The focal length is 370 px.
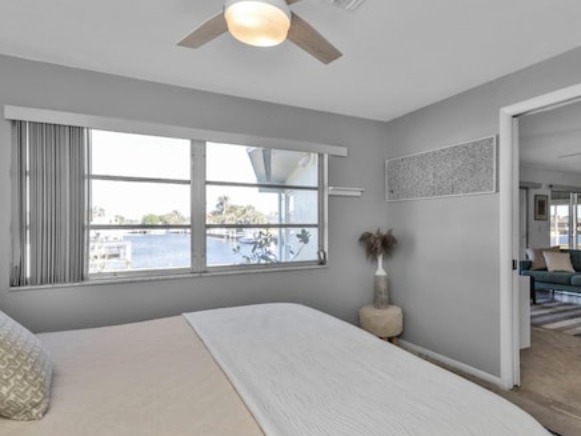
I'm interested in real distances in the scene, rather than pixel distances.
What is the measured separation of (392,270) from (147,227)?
2.52m

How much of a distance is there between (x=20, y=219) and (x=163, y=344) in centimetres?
161

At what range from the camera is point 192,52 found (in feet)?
8.92

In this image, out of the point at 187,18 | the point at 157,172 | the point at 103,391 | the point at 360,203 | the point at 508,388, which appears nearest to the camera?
the point at 103,391

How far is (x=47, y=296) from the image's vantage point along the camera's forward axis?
9.72 ft

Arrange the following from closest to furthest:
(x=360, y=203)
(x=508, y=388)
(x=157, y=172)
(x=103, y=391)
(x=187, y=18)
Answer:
(x=103, y=391), (x=187, y=18), (x=508, y=388), (x=157, y=172), (x=360, y=203)

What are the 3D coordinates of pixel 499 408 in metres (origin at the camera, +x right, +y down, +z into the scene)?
(0.71, 0.65, 1.18)

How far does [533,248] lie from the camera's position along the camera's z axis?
22.3 feet

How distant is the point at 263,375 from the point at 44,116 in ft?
8.16

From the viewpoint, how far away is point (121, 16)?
2.33 meters

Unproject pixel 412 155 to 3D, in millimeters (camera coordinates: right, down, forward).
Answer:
(1288, -652, 3793)

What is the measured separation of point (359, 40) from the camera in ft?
7.90

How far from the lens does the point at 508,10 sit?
1.96 metres

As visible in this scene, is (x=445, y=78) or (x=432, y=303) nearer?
(x=445, y=78)

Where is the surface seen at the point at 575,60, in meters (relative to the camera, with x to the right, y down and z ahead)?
(1.93, -1.07, 2.33)

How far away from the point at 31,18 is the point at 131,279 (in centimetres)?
182

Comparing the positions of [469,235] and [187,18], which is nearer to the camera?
[187,18]

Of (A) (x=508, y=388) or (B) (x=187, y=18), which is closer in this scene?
(B) (x=187, y=18)

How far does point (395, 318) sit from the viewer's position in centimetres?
367

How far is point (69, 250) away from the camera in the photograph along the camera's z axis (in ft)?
9.89

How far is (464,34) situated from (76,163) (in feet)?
9.40

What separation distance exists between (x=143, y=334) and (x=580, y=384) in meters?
3.37

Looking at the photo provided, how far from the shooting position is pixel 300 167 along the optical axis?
389 cm
